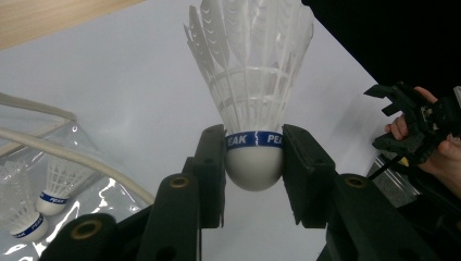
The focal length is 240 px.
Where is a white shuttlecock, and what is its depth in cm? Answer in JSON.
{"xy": [26, 224], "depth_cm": 23.0}
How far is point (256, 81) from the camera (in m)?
0.09
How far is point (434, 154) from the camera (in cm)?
39.9
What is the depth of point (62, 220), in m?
0.26
